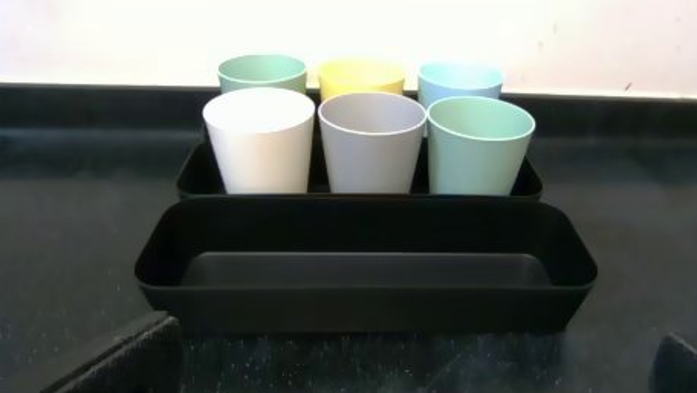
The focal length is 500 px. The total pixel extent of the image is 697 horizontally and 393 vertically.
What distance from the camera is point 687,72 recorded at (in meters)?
0.472

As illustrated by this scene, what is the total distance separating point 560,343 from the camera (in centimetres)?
28.1

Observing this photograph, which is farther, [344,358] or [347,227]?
[347,227]

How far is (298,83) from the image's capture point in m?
0.401

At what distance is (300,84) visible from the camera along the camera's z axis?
40.5 centimetres

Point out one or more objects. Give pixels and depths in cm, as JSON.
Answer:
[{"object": "empty black plastic trough", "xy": [364, 305], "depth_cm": 26.8}]

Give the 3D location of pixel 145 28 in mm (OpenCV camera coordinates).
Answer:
(-185, -155, 473)

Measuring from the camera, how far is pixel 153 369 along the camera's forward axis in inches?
3.87

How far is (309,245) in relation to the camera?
1.137 feet

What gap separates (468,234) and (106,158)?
34.3 cm

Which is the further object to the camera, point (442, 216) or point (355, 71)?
point (355, 71)

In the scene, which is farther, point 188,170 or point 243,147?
point 188,170

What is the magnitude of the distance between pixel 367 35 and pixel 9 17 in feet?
1.071

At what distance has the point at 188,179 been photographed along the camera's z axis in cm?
36.6

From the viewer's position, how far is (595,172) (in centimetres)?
44.8

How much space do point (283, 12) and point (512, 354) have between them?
34.9cm

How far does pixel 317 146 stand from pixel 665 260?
27.1cm

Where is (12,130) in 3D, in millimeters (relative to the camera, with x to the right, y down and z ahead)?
(-334, -66, 523)
